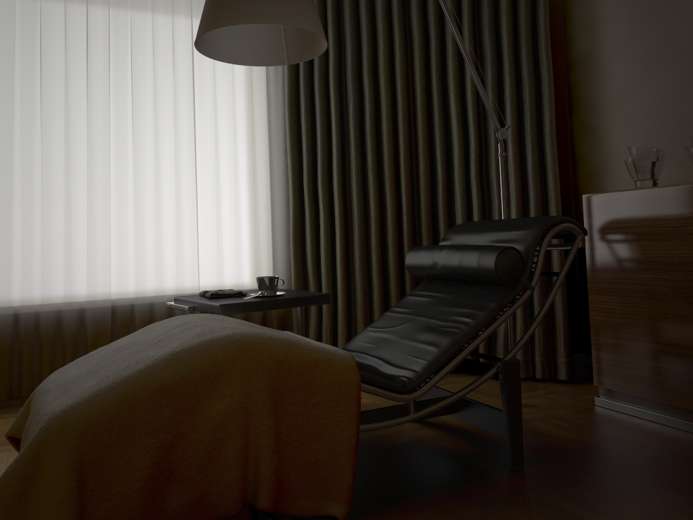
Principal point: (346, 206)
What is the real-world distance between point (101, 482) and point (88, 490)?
3 cm

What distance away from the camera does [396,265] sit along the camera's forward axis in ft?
10.7

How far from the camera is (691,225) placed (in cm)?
214

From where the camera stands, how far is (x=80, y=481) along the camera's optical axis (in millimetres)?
1330

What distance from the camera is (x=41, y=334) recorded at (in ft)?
9.68

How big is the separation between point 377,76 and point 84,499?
2.61 m

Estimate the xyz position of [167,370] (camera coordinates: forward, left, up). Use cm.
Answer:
(145, 43, -40)

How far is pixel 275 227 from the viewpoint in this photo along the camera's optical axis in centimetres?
350

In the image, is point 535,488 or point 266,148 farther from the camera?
point 266,148

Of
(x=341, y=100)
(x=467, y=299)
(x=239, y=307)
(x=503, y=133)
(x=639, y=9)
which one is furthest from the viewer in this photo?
(x=341, y=100)

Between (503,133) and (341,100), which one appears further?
(341,100)

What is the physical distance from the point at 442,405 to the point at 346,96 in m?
2.05

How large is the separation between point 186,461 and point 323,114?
2.29 metres

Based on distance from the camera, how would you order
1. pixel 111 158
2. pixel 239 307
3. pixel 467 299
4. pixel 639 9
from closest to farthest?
1. pixel 467 299
2. pixel 239 307
3. pixel 639 9
4. pixel 111 158

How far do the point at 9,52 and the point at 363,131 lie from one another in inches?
73.0

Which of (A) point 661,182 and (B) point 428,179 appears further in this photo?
(B) point 428,179

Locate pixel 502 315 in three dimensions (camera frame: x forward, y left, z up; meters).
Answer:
(1.93, -0.50, -0.35)

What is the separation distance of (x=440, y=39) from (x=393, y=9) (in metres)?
0.32

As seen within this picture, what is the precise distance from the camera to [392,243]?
327 centimetres

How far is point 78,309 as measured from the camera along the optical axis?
3051 mm

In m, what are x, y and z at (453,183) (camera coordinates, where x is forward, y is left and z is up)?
(3.30, -0.59, 0.13)

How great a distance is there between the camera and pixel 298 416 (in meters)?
1.57

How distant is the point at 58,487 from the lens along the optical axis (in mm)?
1297
